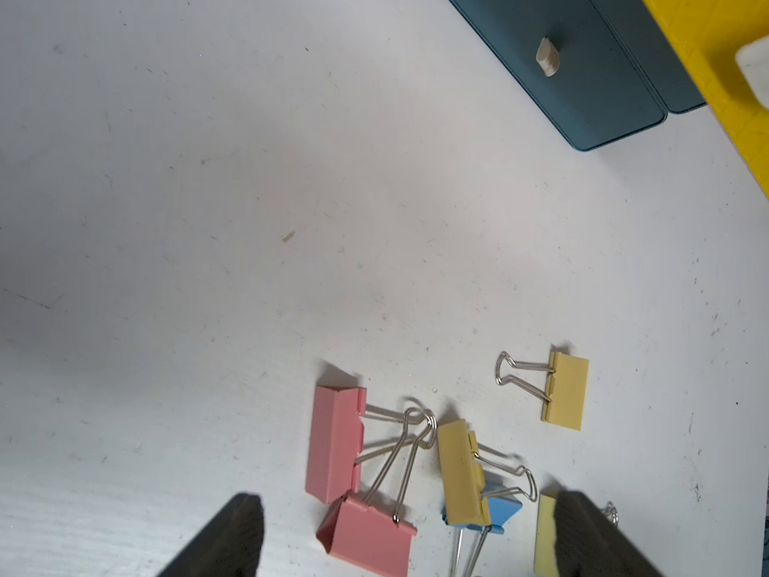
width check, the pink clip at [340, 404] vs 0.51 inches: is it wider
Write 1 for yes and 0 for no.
1
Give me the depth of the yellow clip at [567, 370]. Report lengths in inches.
12.1
